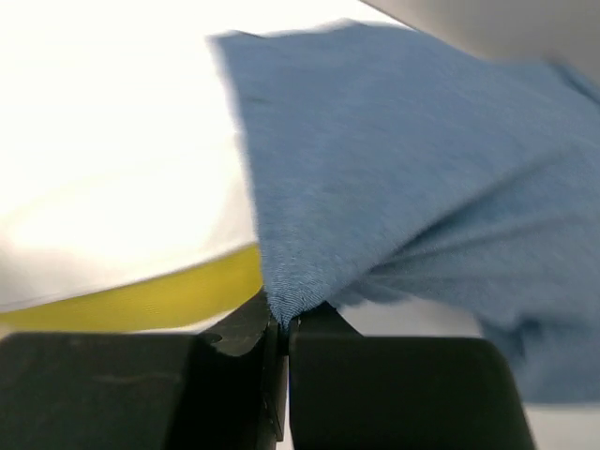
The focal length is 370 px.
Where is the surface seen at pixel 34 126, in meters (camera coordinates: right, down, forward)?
(-0.316, -0.117, 0.419)

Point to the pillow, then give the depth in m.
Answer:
[112, 169], 0.403 m

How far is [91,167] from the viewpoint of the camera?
0.406m

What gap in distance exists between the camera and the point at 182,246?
0.360 metres

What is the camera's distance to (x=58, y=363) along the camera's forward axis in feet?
0.109

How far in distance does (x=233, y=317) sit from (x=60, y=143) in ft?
1.427

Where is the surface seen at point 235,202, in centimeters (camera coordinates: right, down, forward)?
(-7.5, -2.5, 37.8)

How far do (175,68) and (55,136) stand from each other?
15.6 cm

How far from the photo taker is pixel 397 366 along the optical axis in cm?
3.3

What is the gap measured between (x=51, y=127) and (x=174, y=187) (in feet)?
0.566

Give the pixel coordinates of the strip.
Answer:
(142, 300)

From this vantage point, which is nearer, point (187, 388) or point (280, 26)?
point (187, 388)

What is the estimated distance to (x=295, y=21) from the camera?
44.1cm

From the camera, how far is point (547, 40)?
377 millimetres

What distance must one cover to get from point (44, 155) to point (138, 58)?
0.153 meters

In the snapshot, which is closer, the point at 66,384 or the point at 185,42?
the point at 66,384

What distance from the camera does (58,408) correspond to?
0.031 metres

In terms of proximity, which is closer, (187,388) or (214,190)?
(187,388)

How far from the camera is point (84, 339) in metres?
0.035
